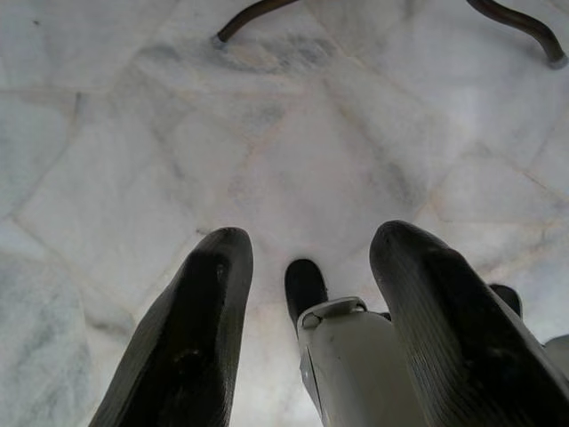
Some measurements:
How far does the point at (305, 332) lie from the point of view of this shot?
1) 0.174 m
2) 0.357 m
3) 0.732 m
2
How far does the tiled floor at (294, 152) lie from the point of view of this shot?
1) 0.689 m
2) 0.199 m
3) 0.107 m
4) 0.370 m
1
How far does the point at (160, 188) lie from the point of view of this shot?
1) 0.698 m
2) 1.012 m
1
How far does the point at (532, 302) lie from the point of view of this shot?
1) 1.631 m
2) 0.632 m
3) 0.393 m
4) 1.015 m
2
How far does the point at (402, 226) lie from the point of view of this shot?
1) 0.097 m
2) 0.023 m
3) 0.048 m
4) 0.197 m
1
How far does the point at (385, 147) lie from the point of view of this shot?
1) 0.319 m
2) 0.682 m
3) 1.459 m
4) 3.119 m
2
